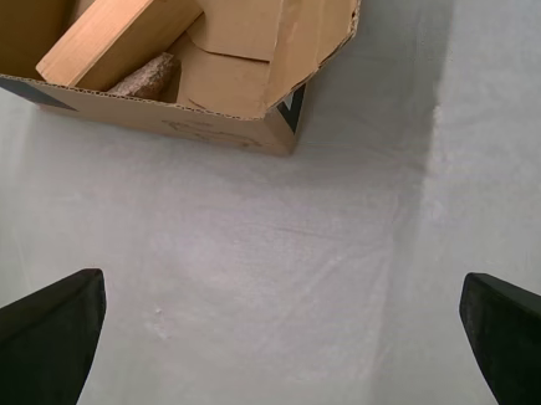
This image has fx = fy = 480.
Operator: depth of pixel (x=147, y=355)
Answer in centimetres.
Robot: 37.4 cm
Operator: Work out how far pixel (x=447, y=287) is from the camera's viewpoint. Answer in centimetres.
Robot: 33.9 cm
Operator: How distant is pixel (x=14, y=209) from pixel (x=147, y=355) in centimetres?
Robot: 18.0 cm
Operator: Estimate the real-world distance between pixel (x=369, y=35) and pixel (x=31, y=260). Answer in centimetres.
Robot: 33.6 cm
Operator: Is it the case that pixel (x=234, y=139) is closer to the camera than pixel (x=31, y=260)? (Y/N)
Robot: Y
